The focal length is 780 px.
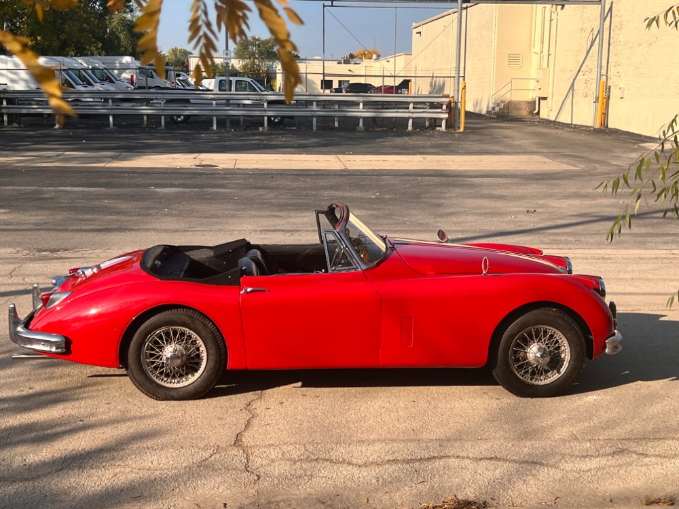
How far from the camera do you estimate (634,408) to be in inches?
209

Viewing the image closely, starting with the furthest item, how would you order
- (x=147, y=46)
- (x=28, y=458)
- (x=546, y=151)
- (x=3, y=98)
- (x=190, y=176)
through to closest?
(x=3, y=98)
(x=546, y=151)
(x=190, y=176)
(x=28, y=458)
(x=147, y=46)

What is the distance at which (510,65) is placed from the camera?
4262 centimetres

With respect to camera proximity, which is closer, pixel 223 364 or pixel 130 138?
pixel 223 364

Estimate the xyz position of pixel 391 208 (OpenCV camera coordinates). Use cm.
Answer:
(92, -82, 1377)

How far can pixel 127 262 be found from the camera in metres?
5.82

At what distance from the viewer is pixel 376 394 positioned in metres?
5.55

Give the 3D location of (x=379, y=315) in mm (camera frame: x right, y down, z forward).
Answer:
(267, 409, 5230)

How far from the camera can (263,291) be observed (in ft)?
17.2

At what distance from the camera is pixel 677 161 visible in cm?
376

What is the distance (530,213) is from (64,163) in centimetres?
1177

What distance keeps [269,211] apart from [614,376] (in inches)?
321

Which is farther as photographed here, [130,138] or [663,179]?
[130,138]

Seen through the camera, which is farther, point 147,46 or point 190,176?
point 190,176

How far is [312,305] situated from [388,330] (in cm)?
54

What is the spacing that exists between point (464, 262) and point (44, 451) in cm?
304

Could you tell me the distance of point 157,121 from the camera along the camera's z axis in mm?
33625

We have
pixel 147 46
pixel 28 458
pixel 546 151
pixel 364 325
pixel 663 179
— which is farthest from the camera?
pixel 546 151

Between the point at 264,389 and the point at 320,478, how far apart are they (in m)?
1.44

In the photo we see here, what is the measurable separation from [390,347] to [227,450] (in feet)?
4.36

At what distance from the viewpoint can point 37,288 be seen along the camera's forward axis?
5809mm

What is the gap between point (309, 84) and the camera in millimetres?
59594

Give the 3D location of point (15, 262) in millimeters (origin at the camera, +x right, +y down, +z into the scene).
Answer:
(-3926, 95, 9422)
